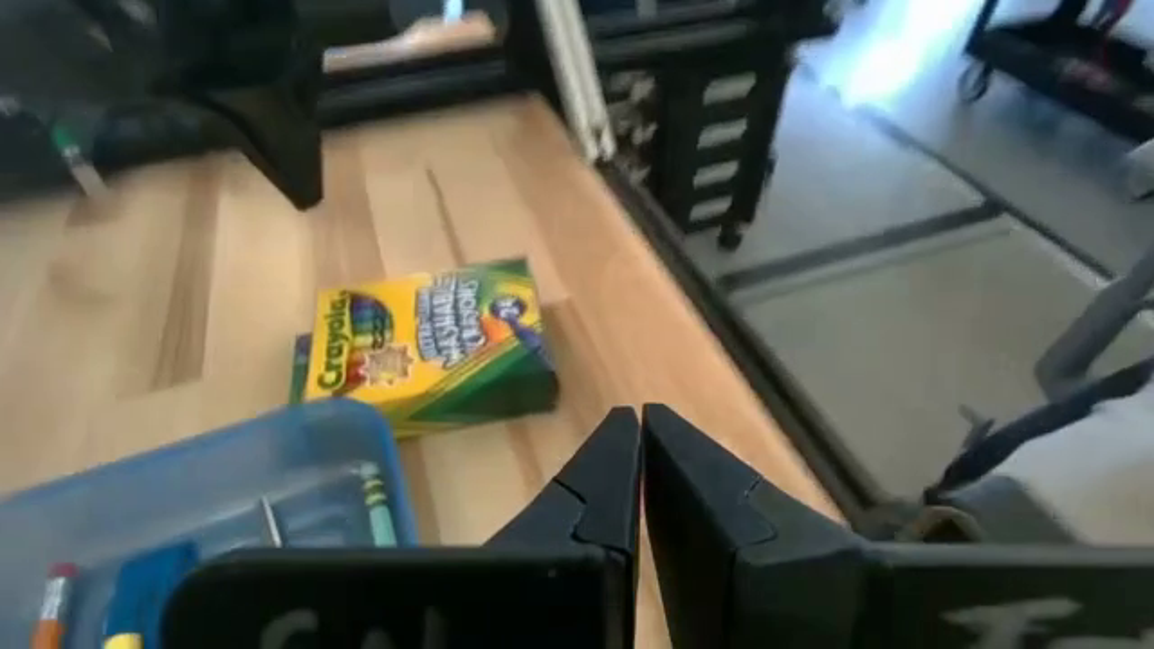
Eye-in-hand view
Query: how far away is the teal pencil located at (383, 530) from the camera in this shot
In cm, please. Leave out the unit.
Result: 20.3
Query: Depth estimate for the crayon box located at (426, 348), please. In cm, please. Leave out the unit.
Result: 23.9
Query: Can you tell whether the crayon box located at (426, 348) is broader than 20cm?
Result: no
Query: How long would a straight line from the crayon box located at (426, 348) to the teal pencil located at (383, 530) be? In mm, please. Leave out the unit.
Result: 72
